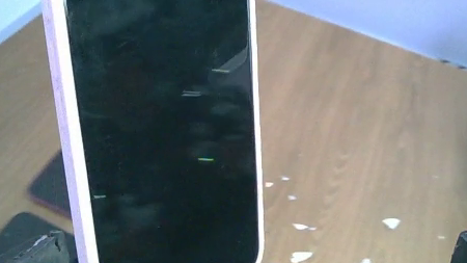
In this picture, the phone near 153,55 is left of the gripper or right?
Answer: left
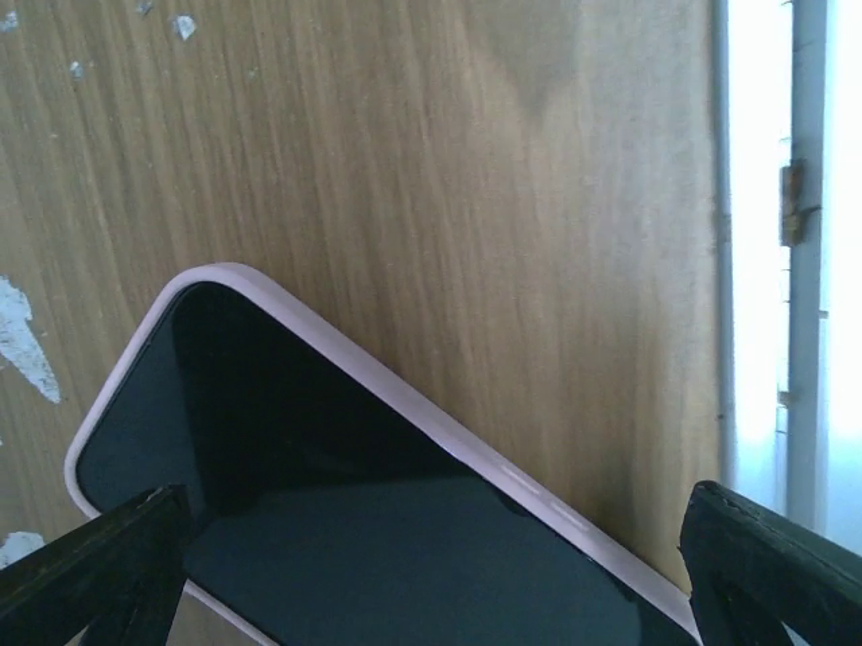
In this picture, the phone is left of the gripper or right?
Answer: left
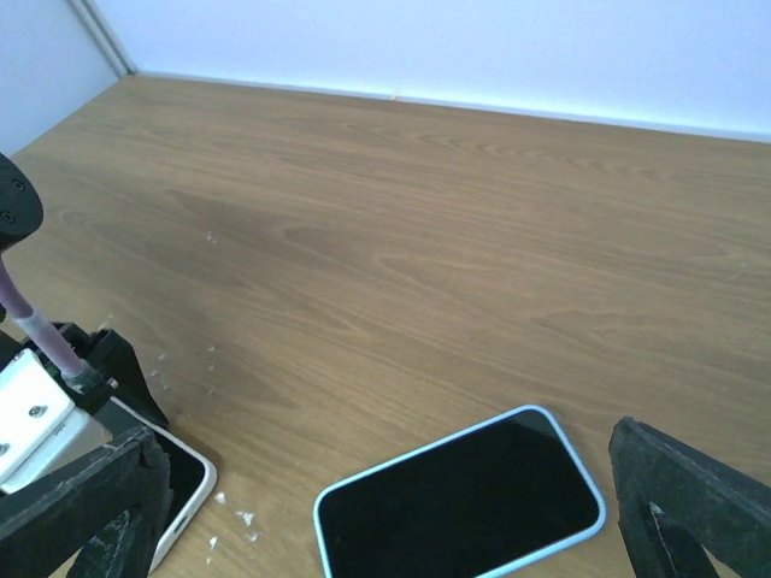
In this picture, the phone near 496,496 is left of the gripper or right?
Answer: right
